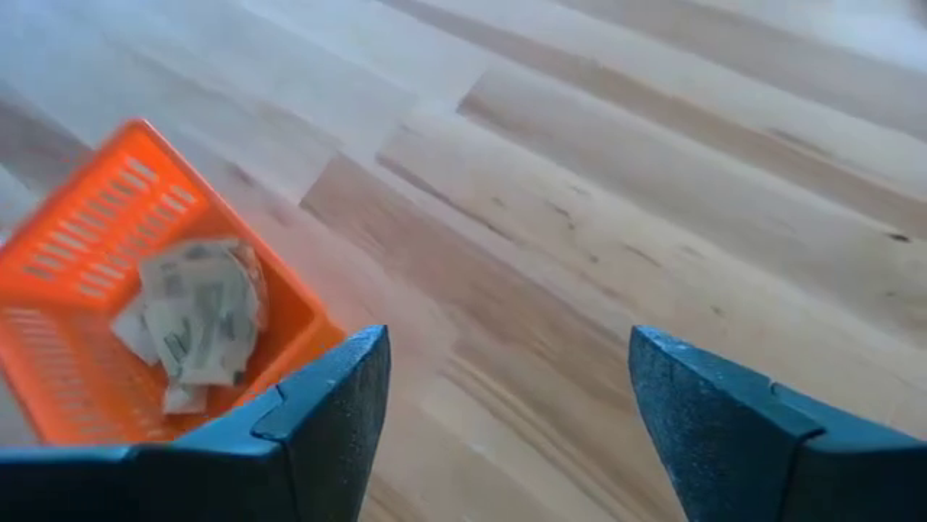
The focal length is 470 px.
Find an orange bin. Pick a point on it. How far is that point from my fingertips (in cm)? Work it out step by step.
Where the fingertips would meet: at (515, 343), depth ≈ 10.9 cm
Orange bin: at (136, 203), depth ≈ 24.3 cm
Forward = object depth − fingertip depth = 24.3 − 10.9 = 13.4 cm
Right of the fingertips ≈ -18.4 cm
Down from the fingertips ≈ -4.9 cm
Distance = √(forward² + right² + down²) = √(13.4² + (-18.4)² + (-4.9)²) = 23.3 cm
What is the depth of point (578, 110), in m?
0.24
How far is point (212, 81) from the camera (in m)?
0.30
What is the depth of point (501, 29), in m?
0.27
